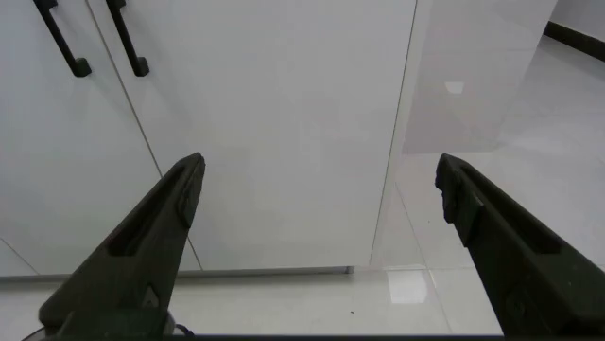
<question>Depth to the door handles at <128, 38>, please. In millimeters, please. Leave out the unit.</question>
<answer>364</answer>
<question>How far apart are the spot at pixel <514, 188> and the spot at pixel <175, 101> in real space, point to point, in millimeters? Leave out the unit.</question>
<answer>1072</answer>
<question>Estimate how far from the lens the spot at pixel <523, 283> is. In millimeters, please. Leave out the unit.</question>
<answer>73</answer>
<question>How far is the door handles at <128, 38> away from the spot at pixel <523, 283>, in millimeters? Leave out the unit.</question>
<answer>431</answer>
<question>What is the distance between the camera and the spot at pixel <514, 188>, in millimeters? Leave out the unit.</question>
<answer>1010</answer>
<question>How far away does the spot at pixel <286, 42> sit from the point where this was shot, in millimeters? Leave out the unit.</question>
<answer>382</answer>
